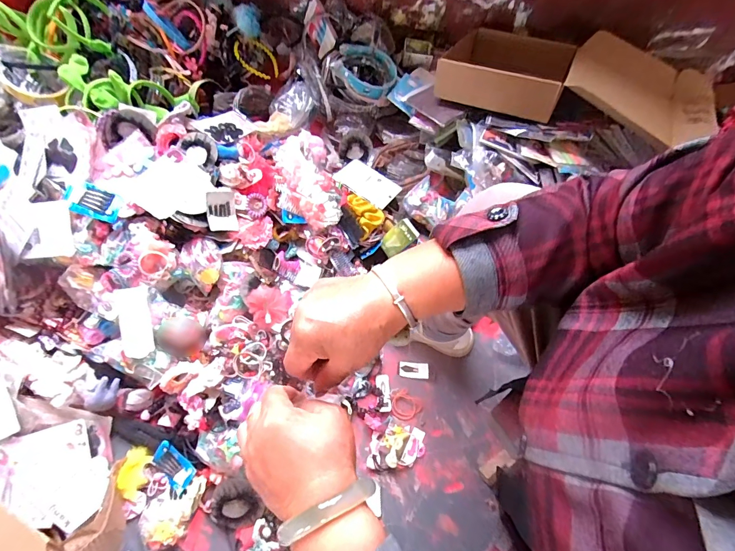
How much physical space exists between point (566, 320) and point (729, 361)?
0.151m

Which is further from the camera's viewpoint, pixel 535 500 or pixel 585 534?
pixel 535 500

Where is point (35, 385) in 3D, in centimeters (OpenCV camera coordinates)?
(-61.6, 20.4, 69.9)

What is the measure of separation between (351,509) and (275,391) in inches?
4.15

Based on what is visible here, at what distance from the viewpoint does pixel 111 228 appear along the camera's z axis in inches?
29.60

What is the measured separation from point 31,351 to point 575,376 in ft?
2.993

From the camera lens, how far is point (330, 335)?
28.8 cm

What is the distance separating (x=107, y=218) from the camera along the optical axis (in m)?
0.729

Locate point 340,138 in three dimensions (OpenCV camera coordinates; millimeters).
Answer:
(-77, -390, 1066)

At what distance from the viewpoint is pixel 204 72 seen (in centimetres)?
106.7

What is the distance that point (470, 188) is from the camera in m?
0.915

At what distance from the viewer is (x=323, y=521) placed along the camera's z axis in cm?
25.2

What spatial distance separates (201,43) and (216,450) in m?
0.985

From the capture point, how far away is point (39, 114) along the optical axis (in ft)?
2.577

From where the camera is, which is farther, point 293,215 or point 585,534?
point 293,215

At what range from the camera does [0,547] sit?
50.5 cm

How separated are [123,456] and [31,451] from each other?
147 millimetres

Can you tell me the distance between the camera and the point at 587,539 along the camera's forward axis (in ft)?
0.730

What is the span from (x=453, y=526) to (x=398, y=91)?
0.981m

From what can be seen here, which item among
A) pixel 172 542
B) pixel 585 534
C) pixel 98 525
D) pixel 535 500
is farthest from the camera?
pixel 172 542

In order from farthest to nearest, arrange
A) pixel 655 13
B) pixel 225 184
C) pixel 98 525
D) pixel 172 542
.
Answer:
1. pixel 655 13
2. pixel 225 184
3. pixel 172 542
4. pixel 98 525

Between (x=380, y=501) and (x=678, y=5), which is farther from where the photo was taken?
(x=678, y=5)

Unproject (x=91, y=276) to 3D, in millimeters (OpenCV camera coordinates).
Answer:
(-536, 2, 730)
